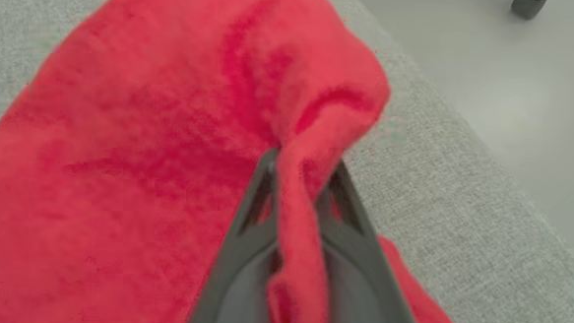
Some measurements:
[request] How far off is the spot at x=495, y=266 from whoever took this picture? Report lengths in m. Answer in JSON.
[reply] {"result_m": 0.193}
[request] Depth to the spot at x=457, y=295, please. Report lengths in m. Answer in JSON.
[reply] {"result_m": 0.188}
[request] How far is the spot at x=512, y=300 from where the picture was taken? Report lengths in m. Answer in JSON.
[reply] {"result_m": 0.186}
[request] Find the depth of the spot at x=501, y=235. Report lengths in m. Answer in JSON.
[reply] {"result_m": 0.200}
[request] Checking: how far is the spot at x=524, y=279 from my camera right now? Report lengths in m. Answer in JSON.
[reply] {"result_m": 0.189}
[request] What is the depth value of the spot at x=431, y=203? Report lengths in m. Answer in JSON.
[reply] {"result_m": 0.208}
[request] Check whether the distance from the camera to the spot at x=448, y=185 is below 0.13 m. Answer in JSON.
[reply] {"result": false}
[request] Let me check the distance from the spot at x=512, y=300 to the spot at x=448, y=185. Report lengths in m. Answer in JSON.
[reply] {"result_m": 0.051}
